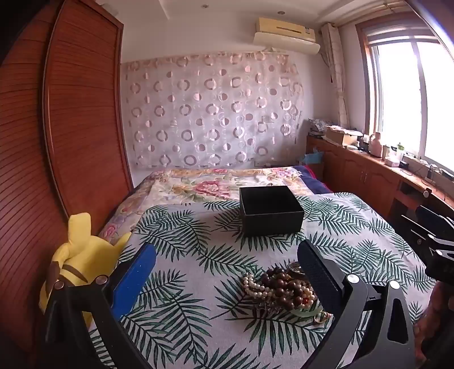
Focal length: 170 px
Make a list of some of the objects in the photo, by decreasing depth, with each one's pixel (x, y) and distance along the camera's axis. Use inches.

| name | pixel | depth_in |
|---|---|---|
| patterned sheer curtain | [219, 109] | 76.8 |
| cardboard box | [340, 138] | 59.1 |
| floral bedspread | [172, 186] | 50.0 |
| wooden cabinet | [362, 175] | 49.1 |
| black box | [272, 210] | 17.7 |

